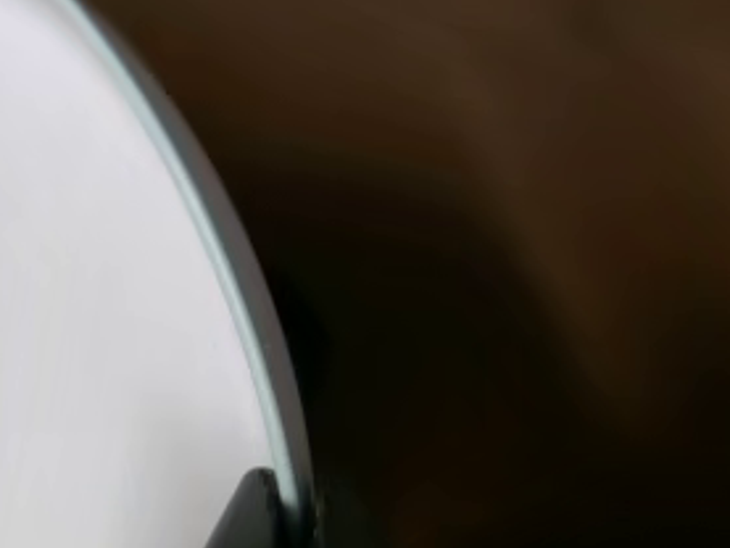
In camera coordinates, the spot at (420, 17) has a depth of 16 inches.
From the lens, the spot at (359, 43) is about 15 inches away.
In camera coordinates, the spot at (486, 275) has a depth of 13 inches.
